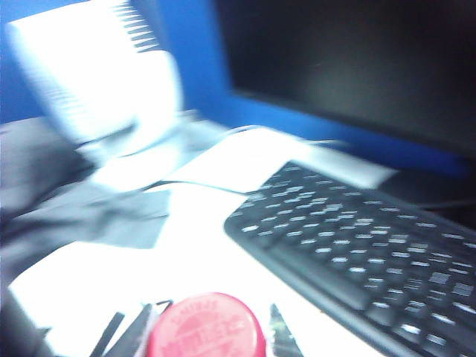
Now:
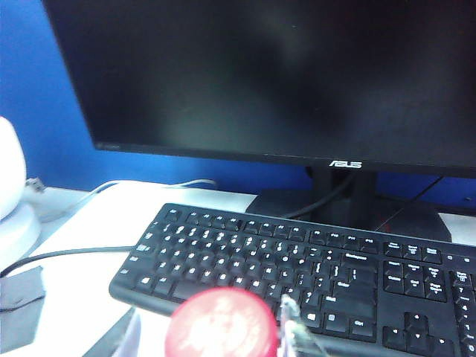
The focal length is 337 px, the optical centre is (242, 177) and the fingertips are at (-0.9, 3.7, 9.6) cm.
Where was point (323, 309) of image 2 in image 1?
[429, 326]
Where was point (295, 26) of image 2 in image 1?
out of view
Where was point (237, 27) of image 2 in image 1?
out of view
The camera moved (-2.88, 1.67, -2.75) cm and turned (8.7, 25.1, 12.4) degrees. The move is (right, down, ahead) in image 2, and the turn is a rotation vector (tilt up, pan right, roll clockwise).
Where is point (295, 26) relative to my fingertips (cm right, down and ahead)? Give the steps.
In image 1: out of view, so can't triangulate
Estimated depth ≈ 28.5 cm
Right of the camera = (x − centre x) × depth ÷ focal length = (295 − 242) × 28.5 ÷ 337 = 4.5 cm
Down from the camera = (y − centre y) × depth ÷ focal length = (26 − 177) × 28.5 ÷ 337 = -12.8 cm
Offset = (right, down, depth) − fingertips = (4.5, -12.8, 28.5) − (-0.9, 3.7, 9.6) = (5.4, -16.5, 18.9) cm
Is that point where the fingertips would close? no
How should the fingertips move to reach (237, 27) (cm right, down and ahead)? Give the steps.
In image 1: out of view, so can't triangulate
Estimated depth ≈ 29.7 cm
Right of the camera = (x − centre x) × depth ÷ focal length = (237 − 242) × 29.7 ÷ 337 = -0.4 cm
Down from the camera = (y − centre y) × depth ÷ focal length = (27 − 177) × 29.7 ÷ 337 = -13.2 cm
Offset = (right, down, depth) − fingertips = (-0.4, -13.2, 29.7) − (-0.9, 3.7, 9.6) = (0.5, -16.9, 20.1) cm
Is that point where the fingertips would close? no
